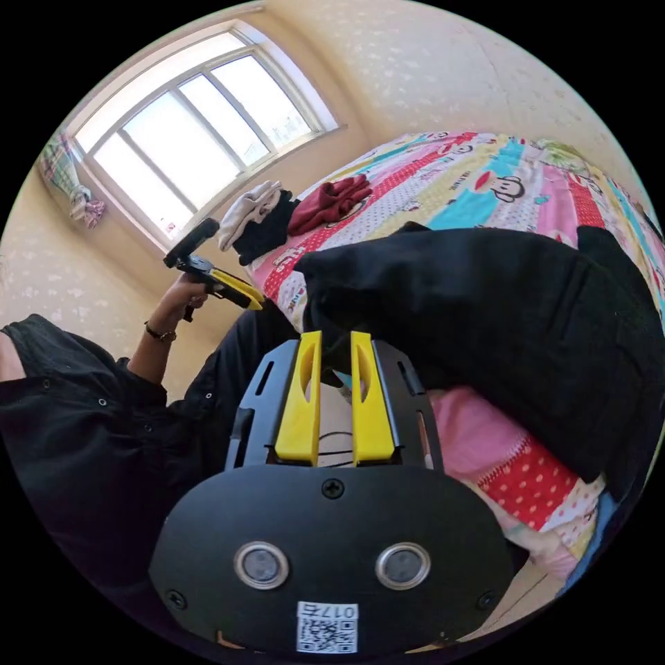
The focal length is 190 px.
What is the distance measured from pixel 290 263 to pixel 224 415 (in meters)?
0.507

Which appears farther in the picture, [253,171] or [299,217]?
[253,171]

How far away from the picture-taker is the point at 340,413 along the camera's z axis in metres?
1.064

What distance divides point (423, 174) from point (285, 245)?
675 millimetres

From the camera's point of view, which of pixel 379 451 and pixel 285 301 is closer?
pixel 379 451

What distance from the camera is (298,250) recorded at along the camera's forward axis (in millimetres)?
653

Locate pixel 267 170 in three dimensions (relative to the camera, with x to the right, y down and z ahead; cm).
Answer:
(-60.7, -150.4, 131.0)

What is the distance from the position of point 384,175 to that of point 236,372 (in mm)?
1068

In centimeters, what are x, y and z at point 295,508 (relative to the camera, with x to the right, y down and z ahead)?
(-1.0, 4.5, 4.0)

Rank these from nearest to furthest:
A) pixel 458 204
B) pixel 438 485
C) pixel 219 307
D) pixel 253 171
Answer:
pixel 438 485, pixel 458 204, pixel 253 171, pixel 219 307

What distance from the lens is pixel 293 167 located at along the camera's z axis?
1386 mm

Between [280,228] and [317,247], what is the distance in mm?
296

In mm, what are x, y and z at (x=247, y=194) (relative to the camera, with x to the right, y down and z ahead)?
(-348, -573, 613)

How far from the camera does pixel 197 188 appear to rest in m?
1.215

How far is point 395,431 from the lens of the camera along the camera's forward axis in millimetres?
65

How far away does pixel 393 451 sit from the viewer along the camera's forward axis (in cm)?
6.0

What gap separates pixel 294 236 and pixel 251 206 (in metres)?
0.227

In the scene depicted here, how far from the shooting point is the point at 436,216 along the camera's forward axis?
44.1cm

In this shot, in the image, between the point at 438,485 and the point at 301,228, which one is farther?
the point at 301,228

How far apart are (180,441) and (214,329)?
190.9 centimetres

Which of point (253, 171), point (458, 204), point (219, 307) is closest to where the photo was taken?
point (458, 204)

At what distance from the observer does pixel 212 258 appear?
57.12 inches

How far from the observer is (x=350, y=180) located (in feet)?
2.313
